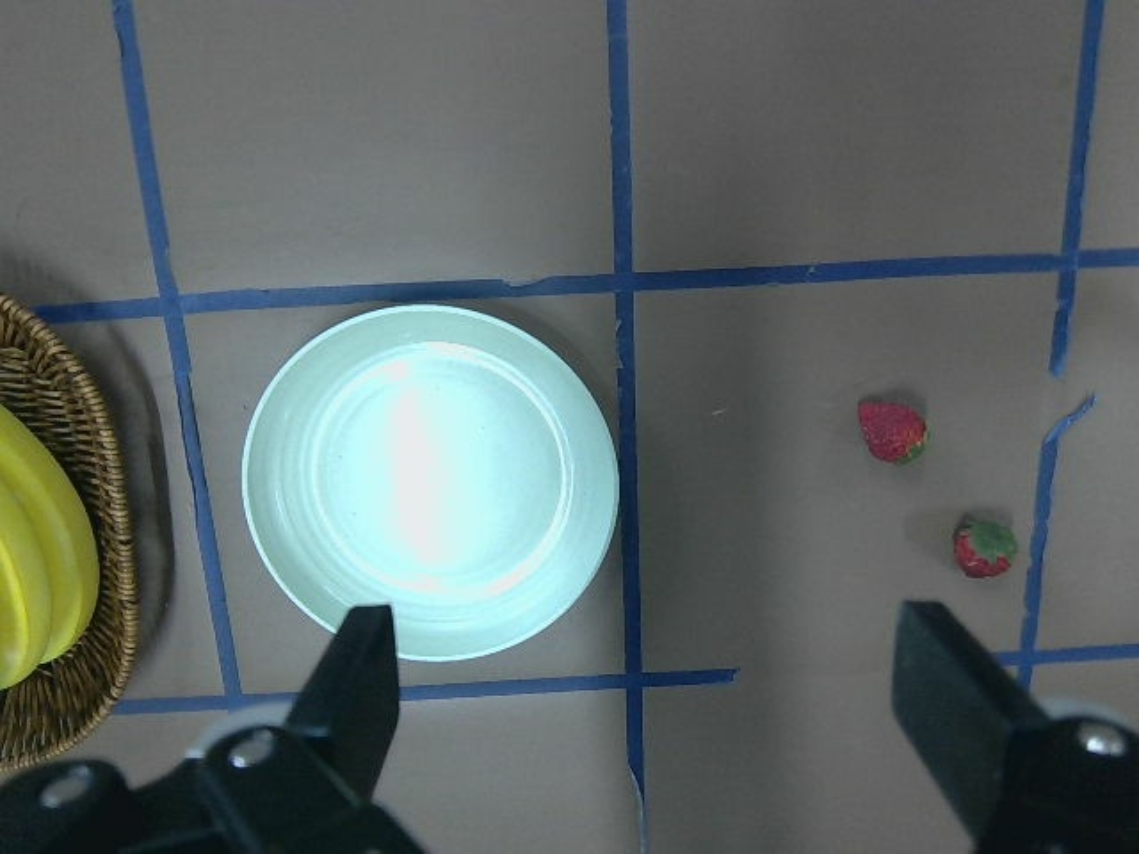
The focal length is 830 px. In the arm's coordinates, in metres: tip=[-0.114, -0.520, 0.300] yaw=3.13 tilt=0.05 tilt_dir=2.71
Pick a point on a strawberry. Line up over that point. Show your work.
Strawberry: pixel (896, 435)
Where the gripper would land: (591, 371)
Gap right in the image ~ 0.159 m
Gap up in the image ~ -0.034 m
Image right, in the arm's axes = (cos(yaw), sin(yaw)) = (cos(3.13), sin(3.13)) = (-1.000, 0.012)
Image up, in the arm's axes = (-sin(yaw), cos(yaw)) = (-0.012, -1.000)
Move = gap right * image right + gap up * image up = 0.159 * (-1.000, 0.012) + (-0.034) * (-0.012, -1.000) = (-0.159, 0.036) m
Target = tip + move = (-0.114, -0.520) + (-0.159, 0.036) = (-0.273, -0.484) m
Length of the move = sqrt((-0.159)**2 + 0.036**2) = 0.163 m
Lined up to begin with (within 0.02 m)? 0.163 >= 0.02, so no
